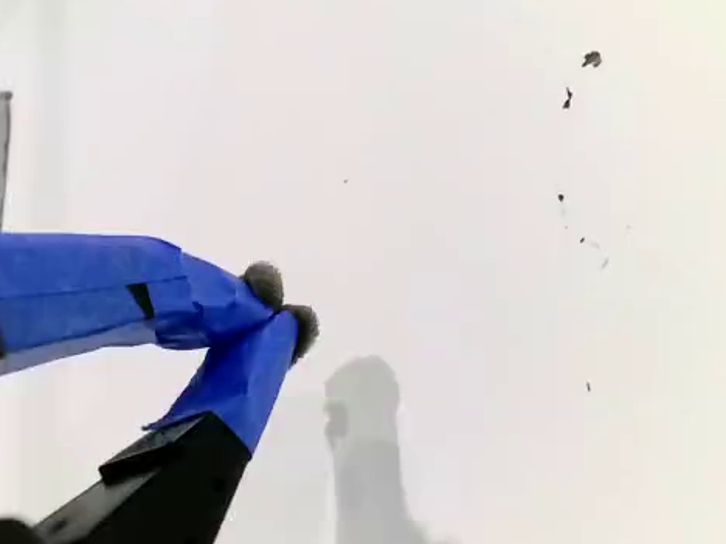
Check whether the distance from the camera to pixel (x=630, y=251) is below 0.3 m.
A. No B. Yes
B
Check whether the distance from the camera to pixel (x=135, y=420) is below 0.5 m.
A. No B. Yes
B
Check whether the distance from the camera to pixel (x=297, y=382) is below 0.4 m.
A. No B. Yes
B
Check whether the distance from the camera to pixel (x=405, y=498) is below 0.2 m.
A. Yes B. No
A
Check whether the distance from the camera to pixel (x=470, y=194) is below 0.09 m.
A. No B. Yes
A
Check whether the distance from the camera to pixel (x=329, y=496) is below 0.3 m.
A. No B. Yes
B
